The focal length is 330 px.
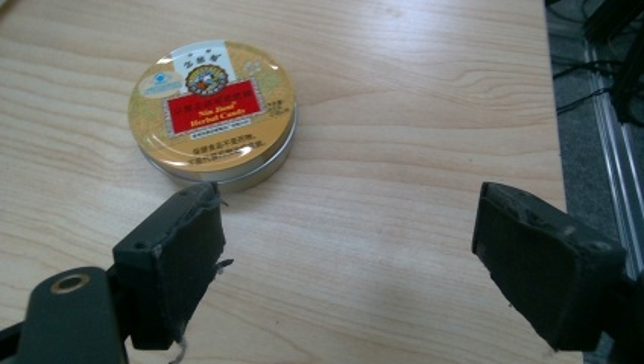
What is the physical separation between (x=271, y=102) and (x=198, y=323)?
9.2 cm

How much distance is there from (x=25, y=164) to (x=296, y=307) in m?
0.137

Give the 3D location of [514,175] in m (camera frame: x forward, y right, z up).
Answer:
(0.157, 0.092, 0.003)

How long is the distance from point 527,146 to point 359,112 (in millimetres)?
86

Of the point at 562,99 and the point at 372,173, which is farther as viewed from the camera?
the point at 562,99

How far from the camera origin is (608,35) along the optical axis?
106.0 centimetres

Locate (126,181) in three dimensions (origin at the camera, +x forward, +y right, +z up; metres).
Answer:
(0.146, -0.087, 0.000)

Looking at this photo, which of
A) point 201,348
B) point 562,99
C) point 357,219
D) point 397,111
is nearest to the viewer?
point 201,348

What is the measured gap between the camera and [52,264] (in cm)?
13.0

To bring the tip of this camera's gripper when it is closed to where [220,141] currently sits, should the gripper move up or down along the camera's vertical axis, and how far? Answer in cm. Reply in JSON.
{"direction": "up", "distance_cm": 2.2}

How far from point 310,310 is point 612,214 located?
105.8cm

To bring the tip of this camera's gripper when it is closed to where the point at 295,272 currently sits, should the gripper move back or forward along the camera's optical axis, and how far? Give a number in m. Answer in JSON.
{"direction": "forward", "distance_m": 0.020}

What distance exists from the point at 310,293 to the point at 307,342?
1.7 centimetres

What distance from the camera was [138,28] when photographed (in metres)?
0.186

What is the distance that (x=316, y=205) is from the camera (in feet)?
0.477

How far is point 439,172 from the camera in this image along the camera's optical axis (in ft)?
0.511

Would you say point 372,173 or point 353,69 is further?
point 353,69

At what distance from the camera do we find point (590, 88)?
1028mm

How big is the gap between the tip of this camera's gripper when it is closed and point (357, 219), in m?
0.033

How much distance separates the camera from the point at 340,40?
18.9 cm

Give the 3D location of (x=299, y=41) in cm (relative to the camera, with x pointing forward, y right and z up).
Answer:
(18.7, -1.2, 8.0)

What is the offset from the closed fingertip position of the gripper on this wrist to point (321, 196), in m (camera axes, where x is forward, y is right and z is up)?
(0.035, -0.009, 0.000)

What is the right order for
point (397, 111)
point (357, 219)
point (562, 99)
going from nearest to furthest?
point (357, 219), point (397, 111), point (562, 99)

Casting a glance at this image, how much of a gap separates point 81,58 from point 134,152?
0.070 metres

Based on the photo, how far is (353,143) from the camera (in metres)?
0.160

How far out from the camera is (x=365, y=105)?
0.559 ft

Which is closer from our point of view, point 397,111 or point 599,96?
point 397,111
